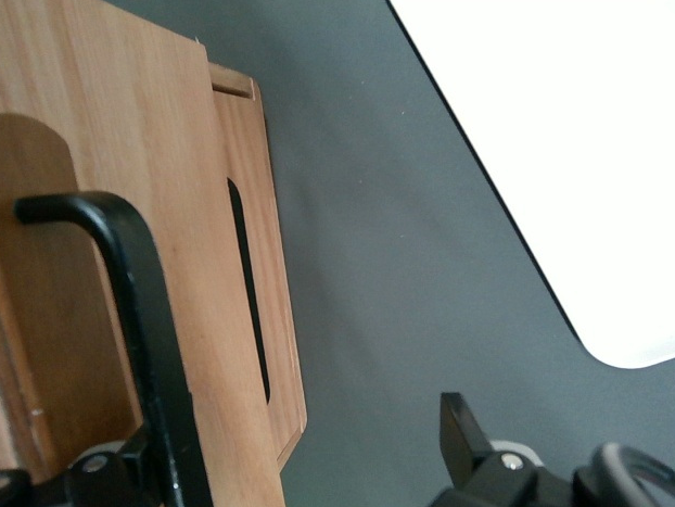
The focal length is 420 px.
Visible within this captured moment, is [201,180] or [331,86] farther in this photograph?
[331,86]

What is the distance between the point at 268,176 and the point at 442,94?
164mm

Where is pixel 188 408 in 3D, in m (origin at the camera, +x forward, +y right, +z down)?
(0.120, -0.043, 0.045)

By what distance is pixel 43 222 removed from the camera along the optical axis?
0.396 feet

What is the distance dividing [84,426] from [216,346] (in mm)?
70

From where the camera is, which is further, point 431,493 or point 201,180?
point 431,493

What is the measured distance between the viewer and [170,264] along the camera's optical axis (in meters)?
0.178

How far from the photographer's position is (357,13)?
335 millimetres

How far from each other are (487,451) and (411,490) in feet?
1.229

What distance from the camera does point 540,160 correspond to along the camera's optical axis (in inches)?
12.47

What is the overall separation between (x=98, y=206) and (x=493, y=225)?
0.302 m

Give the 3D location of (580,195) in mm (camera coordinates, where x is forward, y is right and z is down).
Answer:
(315, 184, -44)

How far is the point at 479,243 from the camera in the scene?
34.8cm

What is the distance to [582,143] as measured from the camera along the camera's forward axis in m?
0.307

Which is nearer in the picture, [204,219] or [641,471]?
[641,471]

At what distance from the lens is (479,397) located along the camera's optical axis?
378 millimetres

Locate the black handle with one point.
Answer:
(247, 289)

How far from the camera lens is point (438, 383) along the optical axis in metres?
0.388
